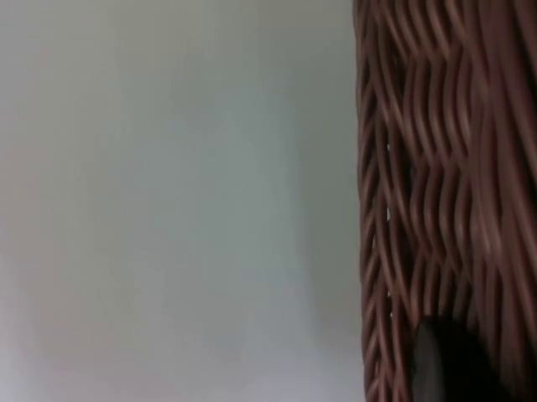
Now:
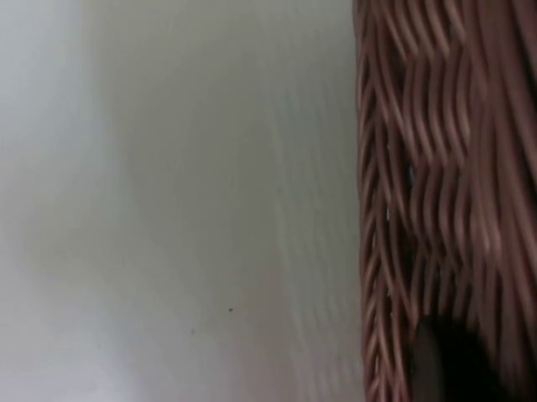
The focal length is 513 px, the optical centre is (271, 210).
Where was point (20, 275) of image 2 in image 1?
[265, 33]
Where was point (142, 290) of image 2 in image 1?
[316, 56]
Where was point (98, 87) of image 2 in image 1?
out of view
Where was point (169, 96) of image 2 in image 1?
out of view
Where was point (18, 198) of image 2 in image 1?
out of view
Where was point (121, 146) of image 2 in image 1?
out of view
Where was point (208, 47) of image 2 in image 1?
out of view
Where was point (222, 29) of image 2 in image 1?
out of view
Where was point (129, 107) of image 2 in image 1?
out of view
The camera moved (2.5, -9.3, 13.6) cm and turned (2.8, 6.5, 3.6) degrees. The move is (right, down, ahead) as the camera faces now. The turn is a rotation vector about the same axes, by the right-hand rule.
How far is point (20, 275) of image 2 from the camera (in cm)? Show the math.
Match in image 1: (265, 33)
Lens distortion: small
With the camera's turn undone = (265, 33) rotated by (-2.8, -6.5, -3.6) degrees = (197, 62)
Shift in y = 62 − 275 = -213 px
Pixels from centre = 62 − 210 = -148 px
Depth = (focal length × move down − pixels from centre × move ahead) / shift = (513 × (-9.3) − (-148) × 13.6) / (-213) = (-4770.9 − (-2012.8)) / (-213) = -2758.1 / (-213) = 12.9 cm
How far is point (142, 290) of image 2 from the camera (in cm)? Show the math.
Match in image 1: (316, 56)
Lens distortion: small
With the camera's turn undone = (316, 56) rotated by (-2.8, -6.5, -3.6) degrees = (249, 83)
Shift in y = 83 − 290 = -207 px
Pixels from centre = 83 − 210 = -127 px
Depth = (focal length × move down − pixels from centre × move ahead) / shift = (513 × (-9.3) − (-127) × 13.6) / (-207) = (-4770.9 − (-1727.2)) / (-207) = -3043.7 / (-207) = 14.7 cm
